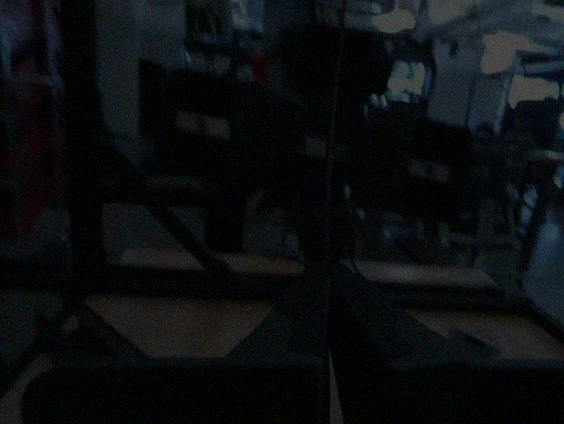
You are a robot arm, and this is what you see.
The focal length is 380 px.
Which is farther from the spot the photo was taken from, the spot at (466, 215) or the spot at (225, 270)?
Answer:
the spot at (466, 215)
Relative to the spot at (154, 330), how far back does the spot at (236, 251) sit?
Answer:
53.2 cm
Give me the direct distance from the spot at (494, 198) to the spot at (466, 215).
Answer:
20.8 cm
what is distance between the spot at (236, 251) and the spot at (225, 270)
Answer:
45.3 cm
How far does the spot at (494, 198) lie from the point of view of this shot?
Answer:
234.5 cm
